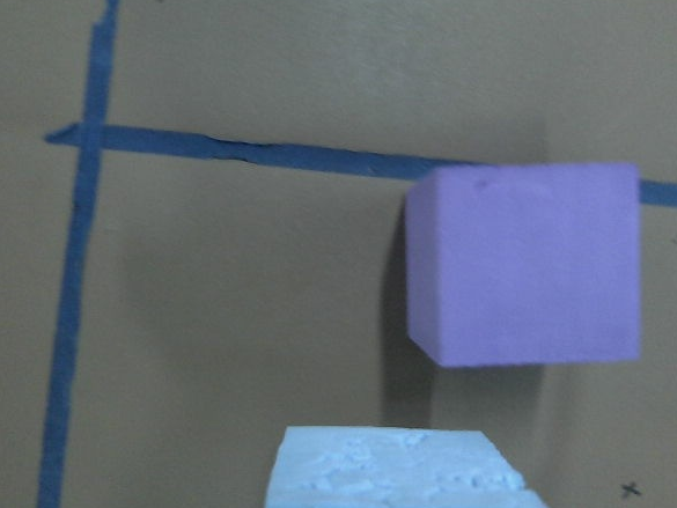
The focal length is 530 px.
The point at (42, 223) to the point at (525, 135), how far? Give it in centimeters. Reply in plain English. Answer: Close to 19.5 centimeters.
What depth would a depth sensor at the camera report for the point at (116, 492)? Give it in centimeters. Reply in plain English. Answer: 21.0 centimeters or so.
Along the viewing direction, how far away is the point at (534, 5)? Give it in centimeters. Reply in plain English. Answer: Roughly 21.7 centimeters from the viewpoint.
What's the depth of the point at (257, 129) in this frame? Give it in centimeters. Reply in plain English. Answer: 21.2 centimeters from the camera.
